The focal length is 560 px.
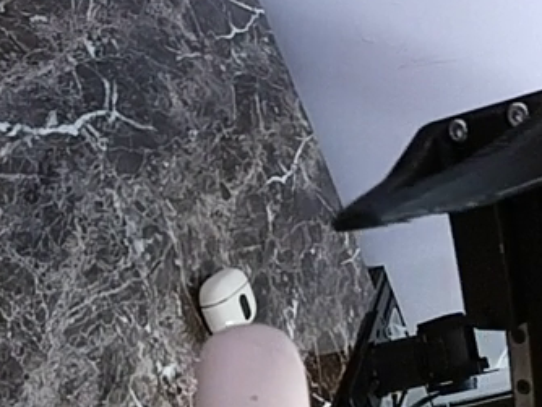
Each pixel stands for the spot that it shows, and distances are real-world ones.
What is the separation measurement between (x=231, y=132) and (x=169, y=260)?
175 mm

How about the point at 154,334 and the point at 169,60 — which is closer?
the point at 154,334

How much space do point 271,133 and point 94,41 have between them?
26.8 centimetres

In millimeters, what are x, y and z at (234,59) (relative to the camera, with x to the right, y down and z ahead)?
(-37, -149, 563)

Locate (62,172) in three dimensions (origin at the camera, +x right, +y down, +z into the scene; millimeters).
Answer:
(-118, -16, 299)

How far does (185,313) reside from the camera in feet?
1.203

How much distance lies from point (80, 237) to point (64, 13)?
15.1 centimetres

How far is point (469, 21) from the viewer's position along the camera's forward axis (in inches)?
27.11

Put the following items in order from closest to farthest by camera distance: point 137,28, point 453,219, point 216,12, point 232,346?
point 232,346 → point 453,219 → point 137,28 → point 216,12

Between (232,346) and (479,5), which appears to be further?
(479,5)

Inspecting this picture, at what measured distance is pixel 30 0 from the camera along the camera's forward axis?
307 mm

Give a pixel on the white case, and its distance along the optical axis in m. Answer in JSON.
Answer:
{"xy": [224, 300], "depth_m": 0.375}

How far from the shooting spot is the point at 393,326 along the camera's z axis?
2.595 ft

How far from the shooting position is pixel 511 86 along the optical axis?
0.697 meters

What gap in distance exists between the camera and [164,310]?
1.141 ft

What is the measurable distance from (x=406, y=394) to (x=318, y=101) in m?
0.423

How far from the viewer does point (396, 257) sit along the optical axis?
0.839m

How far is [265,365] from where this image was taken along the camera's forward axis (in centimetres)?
9.1
